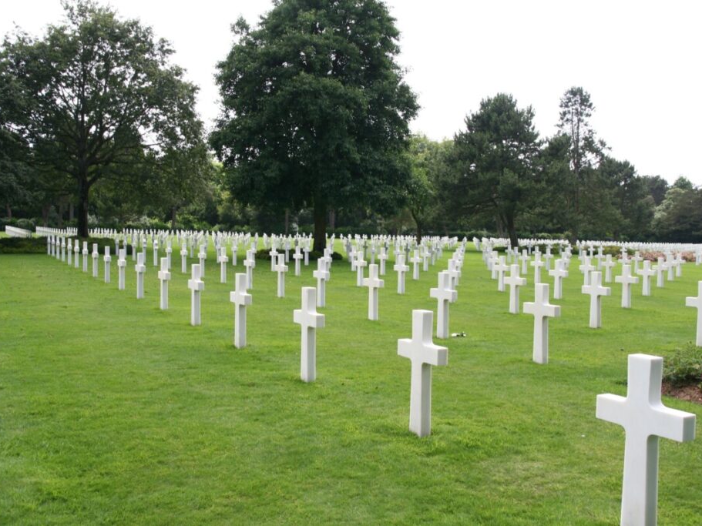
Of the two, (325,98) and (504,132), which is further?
(504,132)

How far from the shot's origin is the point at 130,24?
3338cm

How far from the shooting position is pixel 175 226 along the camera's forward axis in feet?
212

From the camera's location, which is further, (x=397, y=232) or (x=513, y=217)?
(x=397, y=232)

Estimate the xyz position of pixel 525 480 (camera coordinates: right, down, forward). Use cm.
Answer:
(108, 135, 446)

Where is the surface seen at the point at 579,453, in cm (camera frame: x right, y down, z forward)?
(156, 131, 494)

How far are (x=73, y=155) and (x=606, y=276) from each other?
2566 centimetres

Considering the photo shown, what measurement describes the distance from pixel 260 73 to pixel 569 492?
24.9 m

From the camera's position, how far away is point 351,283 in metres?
18.7

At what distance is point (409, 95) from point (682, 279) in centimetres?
1234

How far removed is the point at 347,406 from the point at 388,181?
21805 mm

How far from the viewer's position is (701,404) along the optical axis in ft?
20.7

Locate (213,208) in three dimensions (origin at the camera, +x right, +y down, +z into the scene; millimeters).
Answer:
(-12889, -5142, 67550)

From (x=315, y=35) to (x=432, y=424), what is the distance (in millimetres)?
23004

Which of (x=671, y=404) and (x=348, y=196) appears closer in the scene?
(x=671, y=404)

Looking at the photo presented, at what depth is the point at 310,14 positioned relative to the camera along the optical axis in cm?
2638

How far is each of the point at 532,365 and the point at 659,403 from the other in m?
4.55

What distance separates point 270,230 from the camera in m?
61.5

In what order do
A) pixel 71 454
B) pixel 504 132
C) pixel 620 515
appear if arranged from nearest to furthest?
1. pixel 620 515
2. pixel 71 454
3. pixel 504 132

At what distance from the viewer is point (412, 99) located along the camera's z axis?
28796 millimetres

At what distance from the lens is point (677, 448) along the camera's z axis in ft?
16.5

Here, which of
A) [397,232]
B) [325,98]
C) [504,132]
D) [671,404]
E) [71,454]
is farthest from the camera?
[397,232]

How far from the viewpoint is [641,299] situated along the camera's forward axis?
16.1 metres
